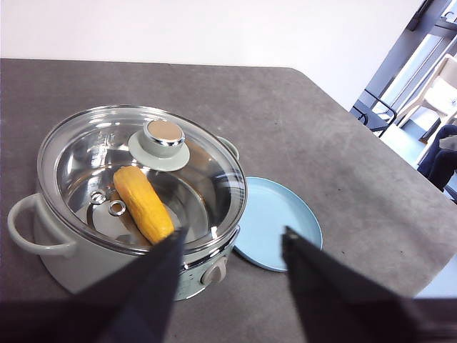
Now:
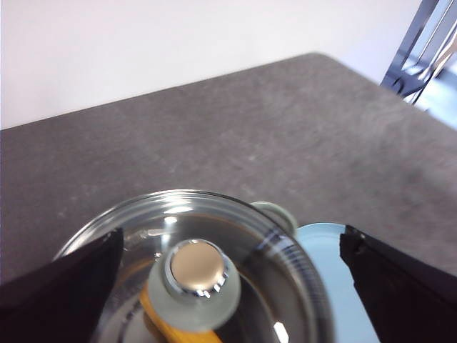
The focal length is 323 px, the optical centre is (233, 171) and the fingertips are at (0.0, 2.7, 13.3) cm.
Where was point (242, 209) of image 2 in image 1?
[202, 134]
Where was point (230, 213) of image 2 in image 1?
[191, 135]
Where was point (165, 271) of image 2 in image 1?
[143, 129]
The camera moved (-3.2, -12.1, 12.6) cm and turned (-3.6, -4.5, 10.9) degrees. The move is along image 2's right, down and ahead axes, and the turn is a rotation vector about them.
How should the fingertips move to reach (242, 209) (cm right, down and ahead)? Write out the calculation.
In image 1: (202, 134)
Lens distortion: small
Without the rotation = (202, 134) rotated by (3.6, 4.5, -10.9) degrees = (219, 118)
Parallax in y = 118 - 209 = -91 px
Pixels from centre = 118 - 171 = -53 px
Depth = (focal length · move down - pixels from centre · move ahead) / parallax = (323 · (-12.1) - (-53) · 12.6) / (-91) = (-3908.3 - (-667.8)) / (-91) = -3240.5 / (-91) = 35.6 cm
Right of the camera = (x - centre x) · depth / focal length = (242 - 233) · 35.6 / 323 = 1.0 cm
Down from the camera = (y - centre y) · depth / focal length = (209 - 171) · 35.6 / 323 = 4.2 cm
Offset = (right, down, depth) - fingertips = (1.0, 4.2, 35.6) - (0.0, 2.7, 13.3) = (1.0, 1.5, 22.3) cm
Would closing now pinch that exact spot? no
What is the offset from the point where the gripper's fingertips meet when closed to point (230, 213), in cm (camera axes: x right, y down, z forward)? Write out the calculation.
In image 1: (191, 135)
Lens distortion: small
Without the rotation = (191, 135) rotated by (3.6, 4.5, -10.9) degrees = (208, 121)
Parallax in y = 121 - 213 = -92 px
Pixels from centre = 121 - 171 = -50 px
Depth = (focal length · move down - pixels from centre · move ahead) / parallax = (323 · (-12.1) - (-50) · 12.6) / (-92) = (-3908.3 - (-630)) / (-92) = -3278.3 / (-92) = 35.6 cm
Right of the camera = (x - centre x) · depth / focal length = (230 - 233) · 35.6 / 323 = -0.3 cm
Down from the camera = (y - centre y) · depth / focal length = (213 - 171) · 35.6 / 323 = 4.6 cm
Offset = (right, down, depth) - fingertips = (-0.3, 4.6, 35.6) - (0.0, 2.7, 13.3) = (-0.3, 1.9, 22.3) cm
Would closing now pinch that exact spot? no
